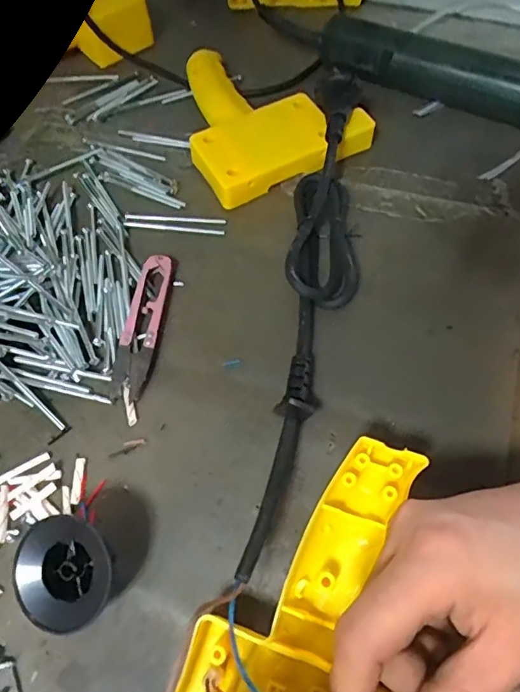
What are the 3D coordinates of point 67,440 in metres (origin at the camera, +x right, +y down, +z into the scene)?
(-0.107, 0.052, 0.279)

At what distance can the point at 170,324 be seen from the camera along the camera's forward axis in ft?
1.027

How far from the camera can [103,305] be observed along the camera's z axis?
31.9 cm

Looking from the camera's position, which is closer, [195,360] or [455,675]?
[455,675]

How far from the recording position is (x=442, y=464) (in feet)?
0.863

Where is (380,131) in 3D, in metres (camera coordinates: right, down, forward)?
(0.098, -0.174, 0.406)

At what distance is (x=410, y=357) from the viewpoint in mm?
303

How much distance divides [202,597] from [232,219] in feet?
0.787

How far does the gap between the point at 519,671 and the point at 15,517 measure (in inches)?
9.04

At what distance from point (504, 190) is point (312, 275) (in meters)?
0.151

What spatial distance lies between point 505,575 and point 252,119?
0.327m

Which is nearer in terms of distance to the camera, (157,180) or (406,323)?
(406,323)

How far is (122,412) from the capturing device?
28.4 cm

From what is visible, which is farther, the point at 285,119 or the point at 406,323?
the point at 285,119

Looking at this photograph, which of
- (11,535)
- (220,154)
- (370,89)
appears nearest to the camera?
(11,535)

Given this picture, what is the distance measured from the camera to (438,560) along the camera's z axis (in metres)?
0.171

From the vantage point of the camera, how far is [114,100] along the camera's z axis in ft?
1.394

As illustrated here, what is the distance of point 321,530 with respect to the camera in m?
0.233

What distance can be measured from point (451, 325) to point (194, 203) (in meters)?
0.194

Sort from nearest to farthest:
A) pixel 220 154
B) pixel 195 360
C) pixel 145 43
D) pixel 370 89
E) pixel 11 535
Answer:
pixel 11 535 < pixel 195 360 < pixel 220 154 < pixel 370 89 < pixel 145 43

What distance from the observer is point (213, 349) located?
0.306 meters

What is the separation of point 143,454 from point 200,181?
0.677ft

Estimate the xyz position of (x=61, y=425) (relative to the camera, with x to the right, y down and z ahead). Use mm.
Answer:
(-111, 45, 281)
